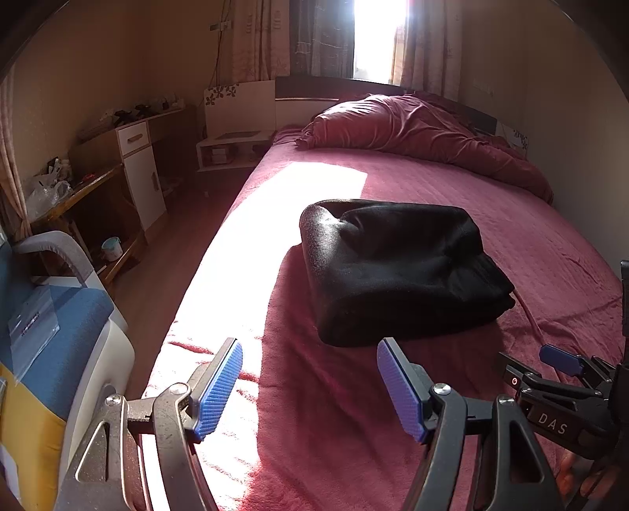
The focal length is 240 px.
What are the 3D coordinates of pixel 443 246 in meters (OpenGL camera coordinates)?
(0.212, 0.047, -0.350)

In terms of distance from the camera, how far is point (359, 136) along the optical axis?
102.1 centimetres

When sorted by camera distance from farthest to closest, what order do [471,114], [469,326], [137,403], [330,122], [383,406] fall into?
[471,114] → [330,122] → [469,326] → [383,406] → [137,403]

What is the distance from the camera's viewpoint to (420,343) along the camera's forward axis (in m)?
0.246

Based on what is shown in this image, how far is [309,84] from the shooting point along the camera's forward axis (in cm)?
141.4

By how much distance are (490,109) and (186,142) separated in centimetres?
265.3

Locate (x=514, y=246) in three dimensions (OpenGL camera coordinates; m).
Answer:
(0.533, 0.079, -0.478)

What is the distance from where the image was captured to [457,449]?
0.149ft

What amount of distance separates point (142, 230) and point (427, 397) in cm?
157.7

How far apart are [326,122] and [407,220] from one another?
2.985 feet

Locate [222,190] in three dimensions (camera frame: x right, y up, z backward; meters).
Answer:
(-0.618, 0.627, -1.650)

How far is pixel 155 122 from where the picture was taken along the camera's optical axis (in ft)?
4.119

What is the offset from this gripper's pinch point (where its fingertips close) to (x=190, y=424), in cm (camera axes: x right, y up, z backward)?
(-3.6, -1.1, 7.1)

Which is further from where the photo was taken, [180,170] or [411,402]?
[180,170]

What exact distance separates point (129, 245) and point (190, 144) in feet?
3.533

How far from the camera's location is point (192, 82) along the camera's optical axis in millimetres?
1364

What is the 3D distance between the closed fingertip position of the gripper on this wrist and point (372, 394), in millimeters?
96

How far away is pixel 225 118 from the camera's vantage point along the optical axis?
156.5 cm

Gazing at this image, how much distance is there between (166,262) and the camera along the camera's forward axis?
116.0 centimetres

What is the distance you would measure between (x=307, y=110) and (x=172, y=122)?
109.6 cm

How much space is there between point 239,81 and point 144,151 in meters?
0.898

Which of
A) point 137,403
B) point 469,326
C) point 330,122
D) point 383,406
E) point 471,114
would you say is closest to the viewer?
point 137,403

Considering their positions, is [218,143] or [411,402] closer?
[411,402]

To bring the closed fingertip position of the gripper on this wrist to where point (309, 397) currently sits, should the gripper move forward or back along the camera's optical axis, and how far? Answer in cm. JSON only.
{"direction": "forward", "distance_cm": 5.1}

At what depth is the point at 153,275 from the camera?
108.1cm

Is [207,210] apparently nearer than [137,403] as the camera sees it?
No

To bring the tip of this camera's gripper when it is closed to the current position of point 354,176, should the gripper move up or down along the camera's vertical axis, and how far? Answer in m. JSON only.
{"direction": "up", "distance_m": 0.352}
